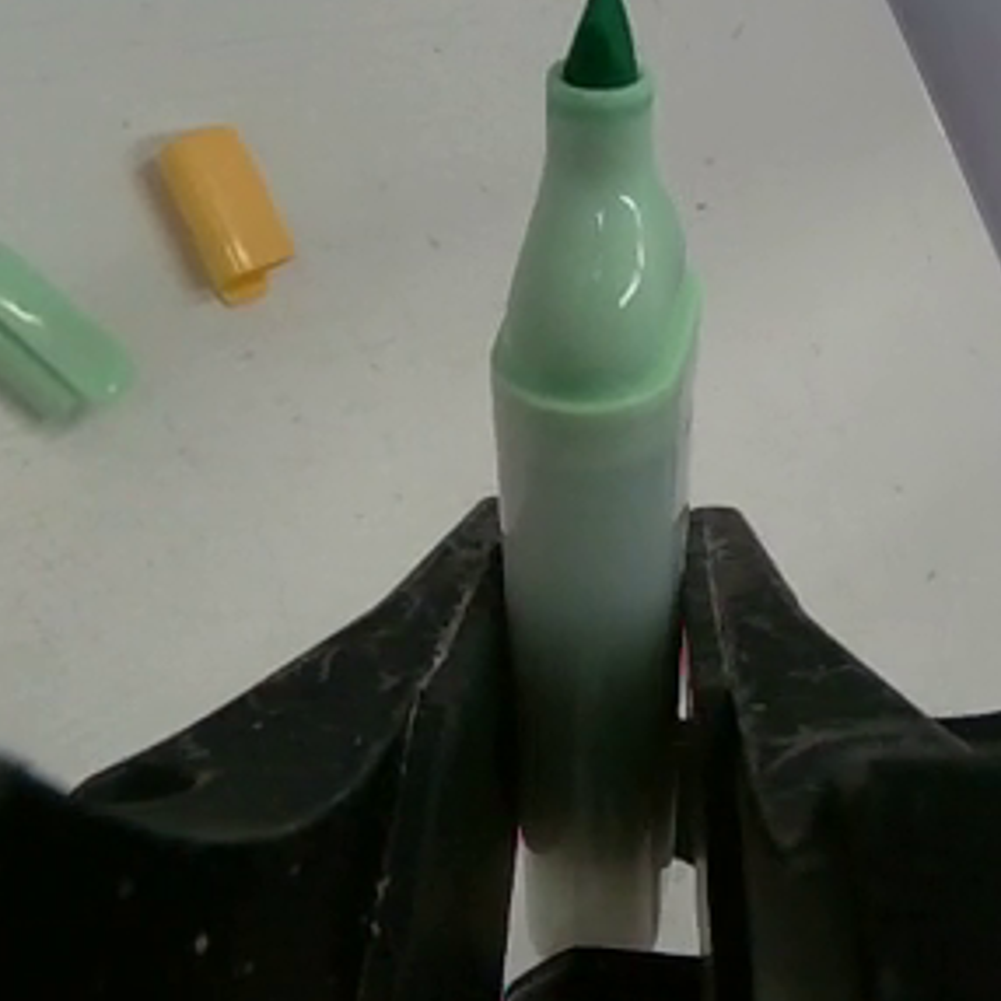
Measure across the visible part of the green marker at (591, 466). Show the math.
True size ≈ 1.5 cm
Opposite edges: (499, 461), (684, 471)
Apparent size = √((684 − 499)² + (471 − 461)²) = 185 px
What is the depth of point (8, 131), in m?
0.34
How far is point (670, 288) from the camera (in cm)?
10.2
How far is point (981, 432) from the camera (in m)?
0.60
